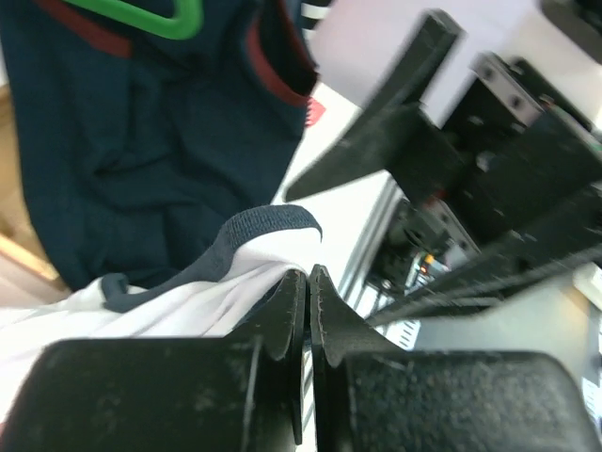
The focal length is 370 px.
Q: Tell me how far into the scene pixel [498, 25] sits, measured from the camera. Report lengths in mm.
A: 618mm.
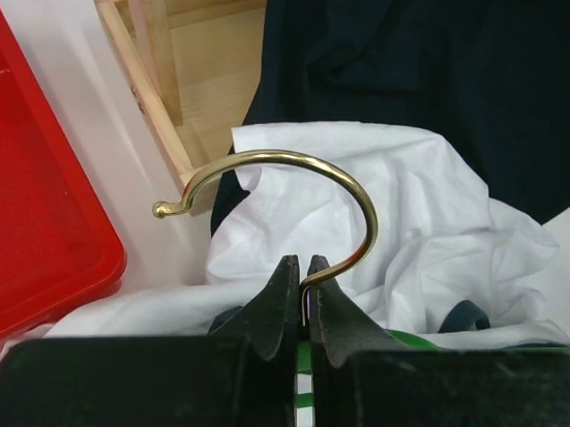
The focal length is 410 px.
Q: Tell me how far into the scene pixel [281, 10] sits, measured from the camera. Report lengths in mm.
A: 276mm.
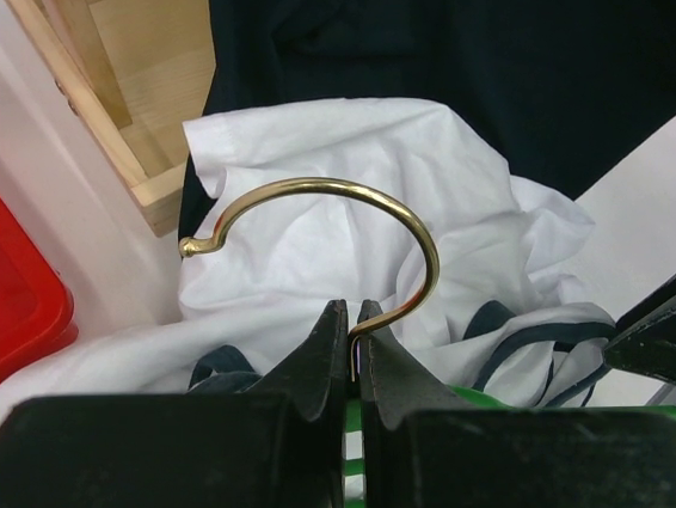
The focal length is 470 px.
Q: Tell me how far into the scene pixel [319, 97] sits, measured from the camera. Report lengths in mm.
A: 306mm.
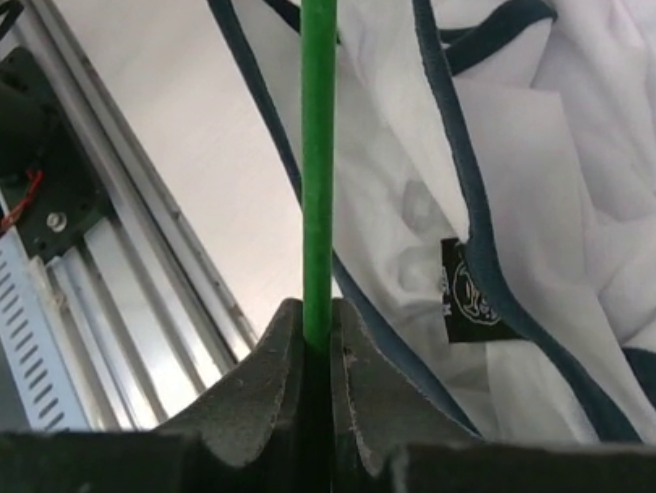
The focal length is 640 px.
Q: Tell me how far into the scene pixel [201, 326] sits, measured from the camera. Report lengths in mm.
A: 371mm.
